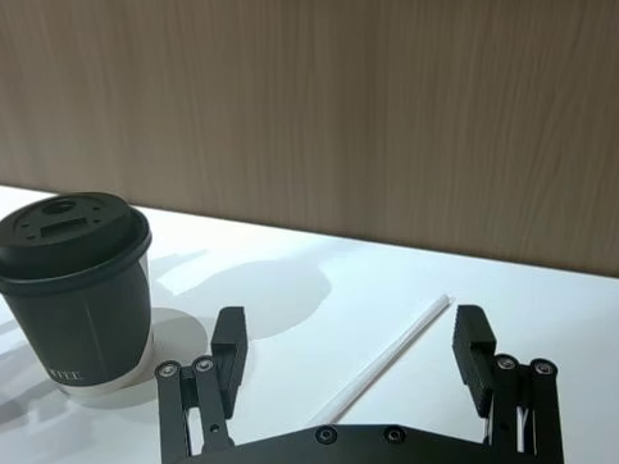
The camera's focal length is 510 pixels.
> Pixel (48, 323) to pixel (613, 178), how far (centimeters)?
36.8 cm
> From pixel (586, 324), how far is pixel (558, 18) (centimeters)?
20.2 cm
> I'm wondering how far pixel (71, 154) is from pixel (235, 250). Measure in centimeters.
22.0 cm
> Find the distance between pixel (586, 324) and the camera. Measure in centimeters.
34.1 cm
> Is pixel (235, 250) less than 21 cm from the camera? (Y/N)
N
> whats closer to the camera pixel (71, 154) or pixel (48, 323)
pixel (48, 323)
